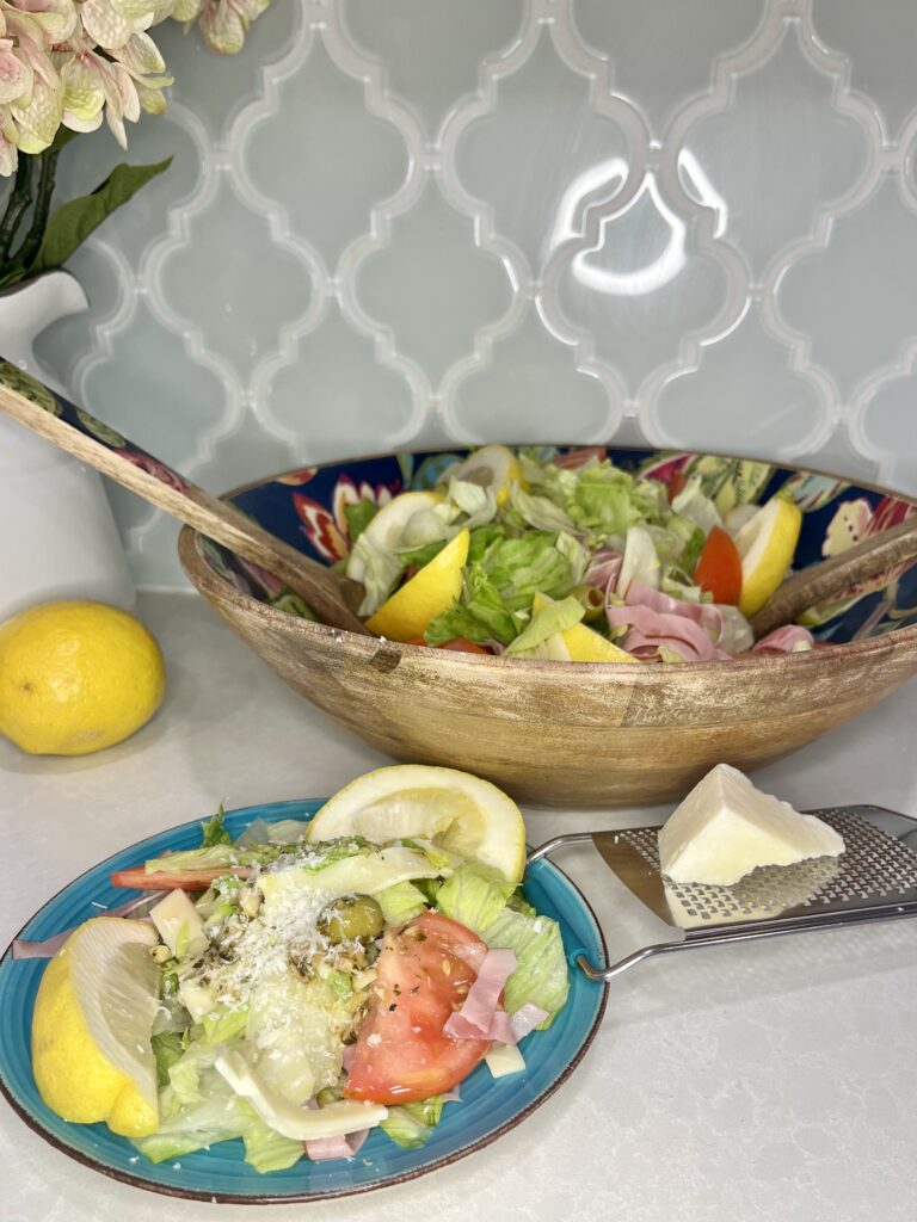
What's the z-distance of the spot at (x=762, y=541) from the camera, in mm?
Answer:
Estimated at 778 mm.
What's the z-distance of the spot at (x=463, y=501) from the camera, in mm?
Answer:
Estimated at 768 mm.
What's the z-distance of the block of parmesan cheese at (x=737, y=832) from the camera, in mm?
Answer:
Estimated at 607 mm.
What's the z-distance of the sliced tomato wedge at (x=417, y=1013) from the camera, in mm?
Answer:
Estimated at 545 mm.
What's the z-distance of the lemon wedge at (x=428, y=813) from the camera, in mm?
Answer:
Estimated at 633 mm.
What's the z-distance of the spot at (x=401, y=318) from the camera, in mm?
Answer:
Estimated at 869 mm.
